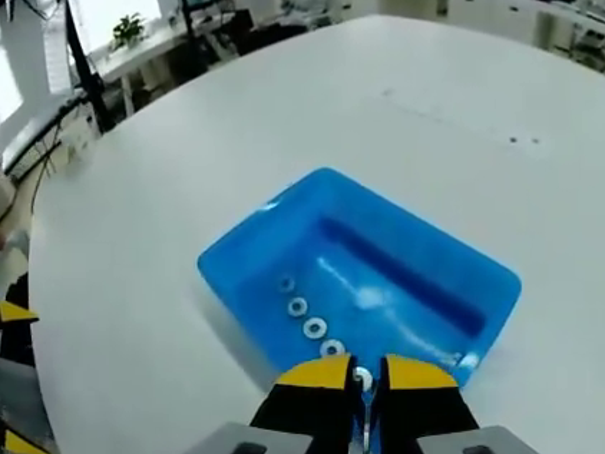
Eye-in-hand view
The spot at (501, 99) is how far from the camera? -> about 35.3 centimetres
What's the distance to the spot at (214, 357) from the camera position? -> about 20.1 centimetres
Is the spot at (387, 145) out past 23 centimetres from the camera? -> yes
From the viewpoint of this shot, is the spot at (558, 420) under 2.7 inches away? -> no
